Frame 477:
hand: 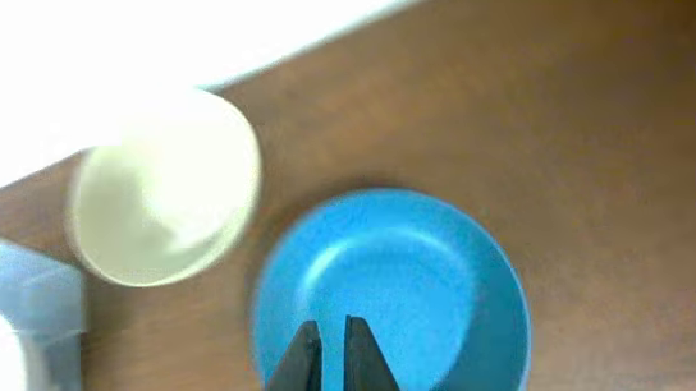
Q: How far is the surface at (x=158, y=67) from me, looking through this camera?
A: 16.8 inches
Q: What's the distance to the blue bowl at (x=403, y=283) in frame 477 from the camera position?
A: 14.1 inches
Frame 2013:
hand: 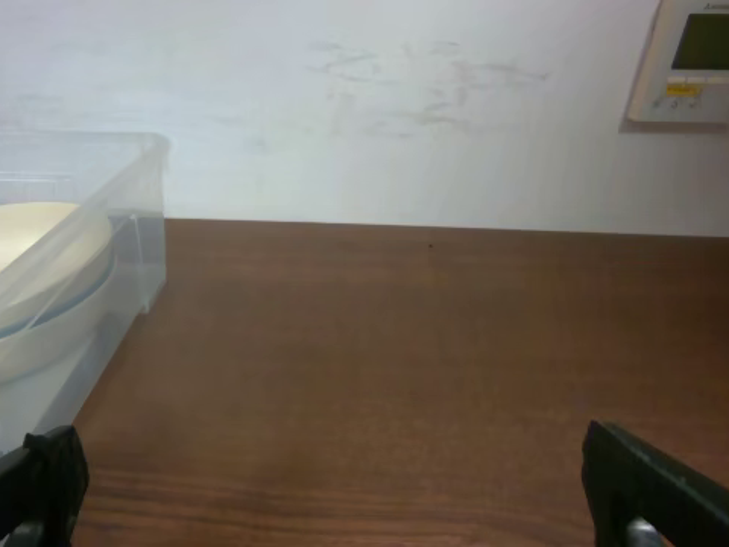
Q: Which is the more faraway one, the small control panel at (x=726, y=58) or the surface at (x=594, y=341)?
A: the small control panel at (x=726, y=58)
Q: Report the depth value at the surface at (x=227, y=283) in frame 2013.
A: 18.9 inches
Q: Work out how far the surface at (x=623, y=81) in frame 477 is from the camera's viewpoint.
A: 15.2 inches
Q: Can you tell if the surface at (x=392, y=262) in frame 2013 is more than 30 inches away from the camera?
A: nope
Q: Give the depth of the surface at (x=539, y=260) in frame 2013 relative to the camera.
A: 22.3 inches
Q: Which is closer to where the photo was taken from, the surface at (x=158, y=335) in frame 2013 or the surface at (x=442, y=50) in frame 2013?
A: the surface at (x=158, y=335) in frame 2013
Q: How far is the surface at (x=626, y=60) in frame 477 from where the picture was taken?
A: 15.4 inches
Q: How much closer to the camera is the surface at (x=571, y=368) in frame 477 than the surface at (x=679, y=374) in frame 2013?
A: 3.5 inches
